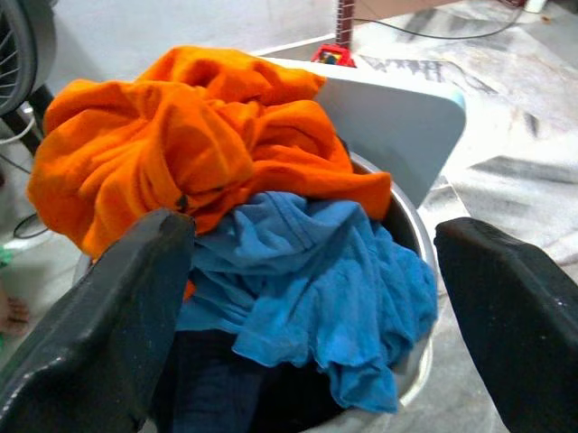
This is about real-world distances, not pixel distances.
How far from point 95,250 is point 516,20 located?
1.89 m

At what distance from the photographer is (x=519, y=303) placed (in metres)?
0.07

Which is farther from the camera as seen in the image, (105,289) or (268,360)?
(268,360)

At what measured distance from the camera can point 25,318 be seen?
0.91 metres

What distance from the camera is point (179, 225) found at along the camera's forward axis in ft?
0.29

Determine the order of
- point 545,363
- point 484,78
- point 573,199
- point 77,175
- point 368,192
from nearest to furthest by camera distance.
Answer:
point 545,363
point 77,175
point 368,192
point 573,199
point 484,78

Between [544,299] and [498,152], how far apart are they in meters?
1.23

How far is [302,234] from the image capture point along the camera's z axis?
0.25 metres

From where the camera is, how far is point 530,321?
2.56 inches

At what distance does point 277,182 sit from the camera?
0.26 m

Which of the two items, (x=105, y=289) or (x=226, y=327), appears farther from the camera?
(x=226, y=327)

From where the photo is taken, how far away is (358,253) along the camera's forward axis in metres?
0.28

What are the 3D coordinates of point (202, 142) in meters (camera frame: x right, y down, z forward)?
(-0.044, -0.037, 0.190)

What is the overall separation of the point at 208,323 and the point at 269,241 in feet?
0.25

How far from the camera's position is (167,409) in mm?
246

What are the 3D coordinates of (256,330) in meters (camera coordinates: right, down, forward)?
(-0.021, 0.078, 0.246)

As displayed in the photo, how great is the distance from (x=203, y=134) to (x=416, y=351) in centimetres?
21.5

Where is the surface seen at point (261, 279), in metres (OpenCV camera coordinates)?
(-0.019, 0.046, 0.260)

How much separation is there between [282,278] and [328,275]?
0.111ft

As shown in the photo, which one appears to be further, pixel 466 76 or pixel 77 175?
pixel 466 76

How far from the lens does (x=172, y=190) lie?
0.19 meters

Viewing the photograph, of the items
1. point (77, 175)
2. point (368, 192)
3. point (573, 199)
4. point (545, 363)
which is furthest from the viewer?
point (573, 199)

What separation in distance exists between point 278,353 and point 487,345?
18.3 cm
